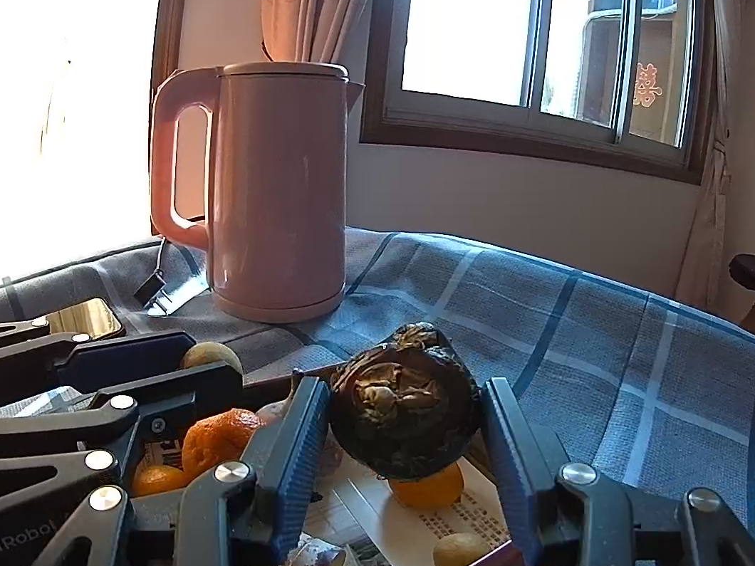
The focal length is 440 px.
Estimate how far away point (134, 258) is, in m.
0.41
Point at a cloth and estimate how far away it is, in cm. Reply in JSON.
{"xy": [651, 390], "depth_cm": 30.4}
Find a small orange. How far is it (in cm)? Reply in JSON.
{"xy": [429, 493], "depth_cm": 20.4}
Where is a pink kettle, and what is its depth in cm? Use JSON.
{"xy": [271, 236], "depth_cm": 36.9}
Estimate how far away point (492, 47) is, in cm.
127.3
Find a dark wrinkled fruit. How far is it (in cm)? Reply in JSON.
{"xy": [405, 400], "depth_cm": 10.9}
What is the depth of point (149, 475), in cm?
16.5
